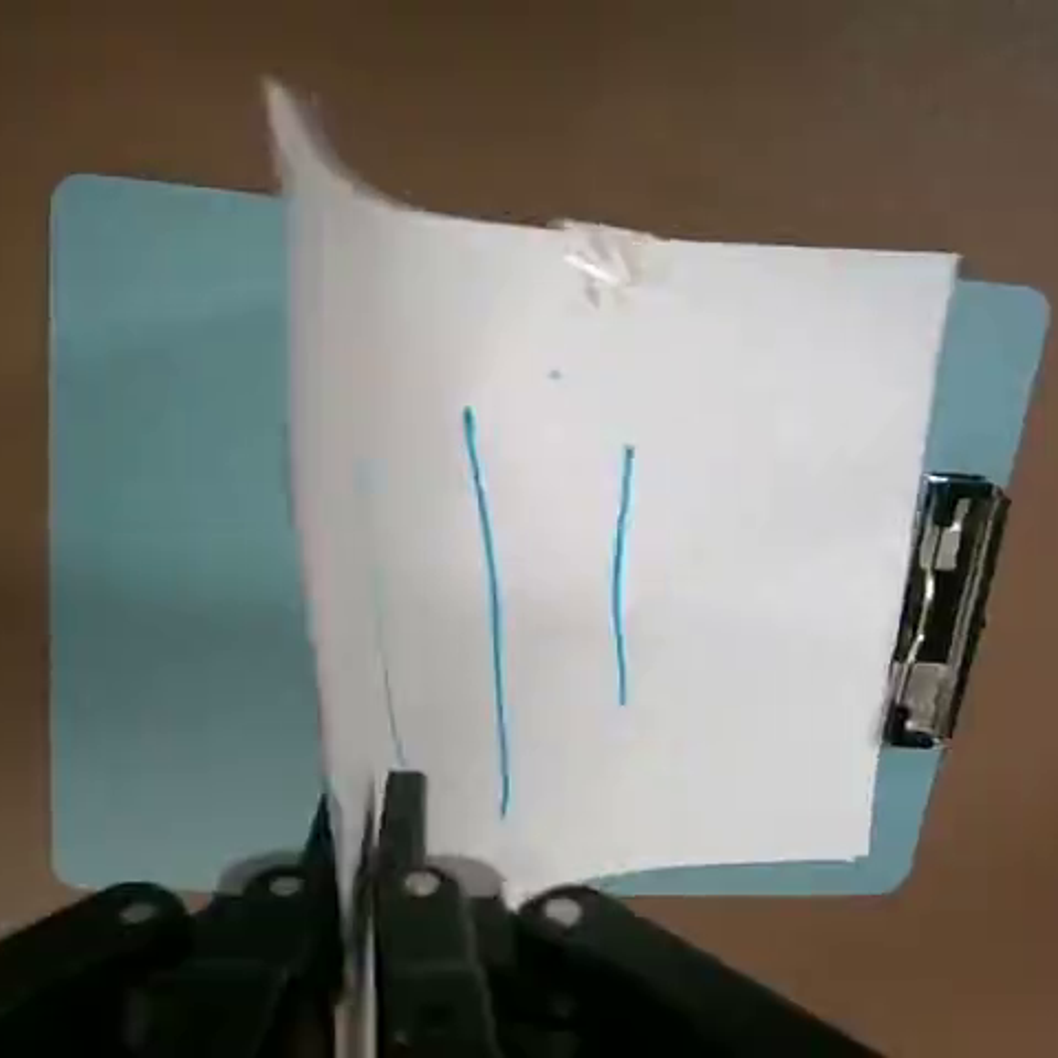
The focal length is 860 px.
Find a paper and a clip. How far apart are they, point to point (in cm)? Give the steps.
Paper: at (644, 554), depth: about 27.6 cm
Clip: at (946, 607), depth: about 29.5 cm
Difference across the image: about 11.2 cm
Depth difference = 29.5 - 27.6 = 1.9 cm
Total distance = sqrt(difference across the image^2 + depth difference^2) = sqrt(11.2^2 + 1.9^2) = 11.4 cm
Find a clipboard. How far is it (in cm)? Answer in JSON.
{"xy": [170, 554], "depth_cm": 26.1}
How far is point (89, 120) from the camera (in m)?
0.23
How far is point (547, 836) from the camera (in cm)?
29.7
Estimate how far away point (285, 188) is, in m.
0.24
